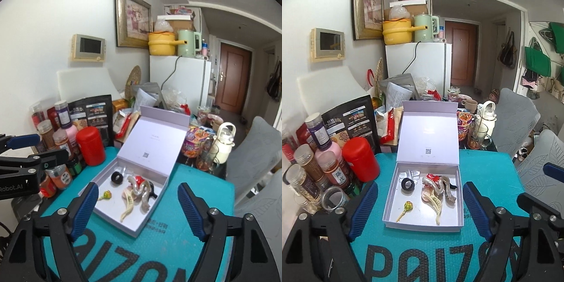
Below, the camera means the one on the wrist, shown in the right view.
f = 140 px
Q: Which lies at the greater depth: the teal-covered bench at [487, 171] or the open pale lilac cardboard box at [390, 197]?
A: the teal-covered bench
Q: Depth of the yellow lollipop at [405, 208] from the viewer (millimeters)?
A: roughly 386 millimeters
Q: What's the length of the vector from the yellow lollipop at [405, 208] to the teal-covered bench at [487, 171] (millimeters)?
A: roughly 343 millimeters
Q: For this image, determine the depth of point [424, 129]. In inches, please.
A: roughly 20.9 inches
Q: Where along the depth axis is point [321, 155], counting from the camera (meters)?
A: roughly 0.315 meters
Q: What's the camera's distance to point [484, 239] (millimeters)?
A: roughly 306 millimeters
